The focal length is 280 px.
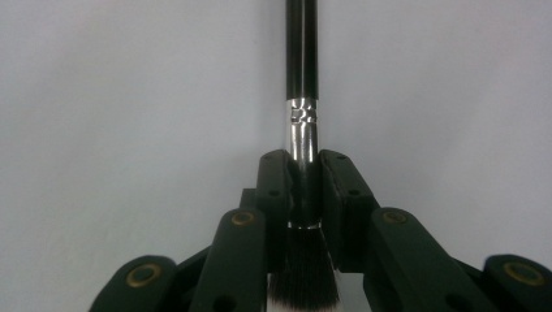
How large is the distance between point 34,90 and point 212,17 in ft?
0.24

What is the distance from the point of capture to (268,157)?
0.09m

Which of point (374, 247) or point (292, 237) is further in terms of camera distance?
point (292, 237)

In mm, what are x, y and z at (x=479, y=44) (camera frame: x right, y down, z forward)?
(95, -52, 130)

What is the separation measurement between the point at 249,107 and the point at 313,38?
38mm

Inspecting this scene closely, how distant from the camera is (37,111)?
106 millimetres

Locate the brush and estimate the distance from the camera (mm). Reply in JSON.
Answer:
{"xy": [302, 64], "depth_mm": 90}

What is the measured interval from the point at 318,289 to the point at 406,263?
1.31 inches

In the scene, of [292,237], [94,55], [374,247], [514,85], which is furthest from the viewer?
[514,85]

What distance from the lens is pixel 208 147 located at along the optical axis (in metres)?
0.11

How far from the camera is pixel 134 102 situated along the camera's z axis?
0.363 ft

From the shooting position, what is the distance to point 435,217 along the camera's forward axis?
0.402 feet

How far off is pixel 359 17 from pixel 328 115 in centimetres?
4.6

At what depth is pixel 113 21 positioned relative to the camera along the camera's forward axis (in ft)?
0.37

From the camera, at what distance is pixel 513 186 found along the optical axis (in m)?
0.13

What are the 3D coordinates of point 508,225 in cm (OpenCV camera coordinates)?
(10.4, 3.1, 12.6)

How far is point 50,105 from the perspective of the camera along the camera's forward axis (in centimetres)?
10.7

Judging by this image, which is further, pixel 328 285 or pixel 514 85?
pixel 514 85
